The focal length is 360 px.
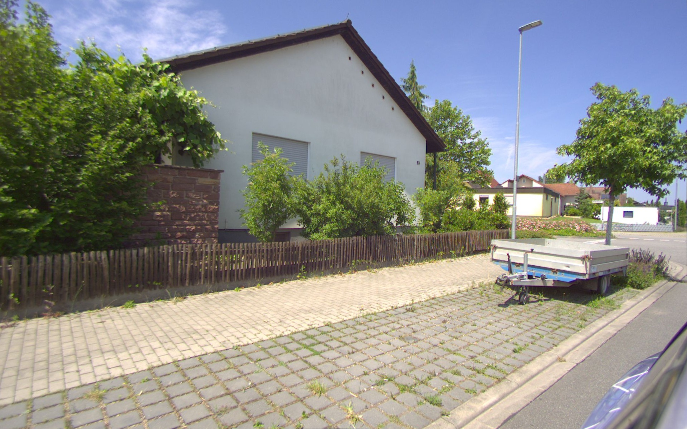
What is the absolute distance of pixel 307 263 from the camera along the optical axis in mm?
6943

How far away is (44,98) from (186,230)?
318 cm

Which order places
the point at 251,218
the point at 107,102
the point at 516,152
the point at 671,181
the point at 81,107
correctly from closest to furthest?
the point at 81,107, the point at 107,102, the point at 251,218, the point at 671,181, the point at 516,152

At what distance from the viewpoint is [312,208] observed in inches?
328

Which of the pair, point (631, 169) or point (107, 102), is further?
point (631, 169)

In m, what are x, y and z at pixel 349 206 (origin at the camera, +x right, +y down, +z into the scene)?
(0.24, -0.08, 7.89)

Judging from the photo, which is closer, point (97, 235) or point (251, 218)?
point (97, 235)

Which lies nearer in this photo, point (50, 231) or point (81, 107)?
point (50, 231)

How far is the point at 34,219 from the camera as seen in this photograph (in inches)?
174

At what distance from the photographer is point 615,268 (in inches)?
258

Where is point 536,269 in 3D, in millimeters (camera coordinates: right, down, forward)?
(3423, 991, 6148)

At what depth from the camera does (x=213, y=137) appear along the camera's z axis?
7.96 meters

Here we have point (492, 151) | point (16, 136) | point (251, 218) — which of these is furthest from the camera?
point (492, 151)

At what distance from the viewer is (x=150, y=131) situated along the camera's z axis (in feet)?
20.1

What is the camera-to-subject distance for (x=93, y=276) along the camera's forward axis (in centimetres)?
505

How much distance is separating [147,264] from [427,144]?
11277 mm

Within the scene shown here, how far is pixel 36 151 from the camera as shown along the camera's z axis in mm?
4525

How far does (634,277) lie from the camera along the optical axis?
24.5 feet

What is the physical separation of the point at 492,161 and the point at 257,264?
2840cm

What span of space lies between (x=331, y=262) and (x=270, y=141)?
13.4 feet

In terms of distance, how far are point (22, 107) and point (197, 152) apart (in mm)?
3249

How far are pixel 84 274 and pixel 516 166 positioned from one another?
13.3m

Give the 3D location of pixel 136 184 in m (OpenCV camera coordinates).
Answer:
(-3.68, -0.45, 6.47)
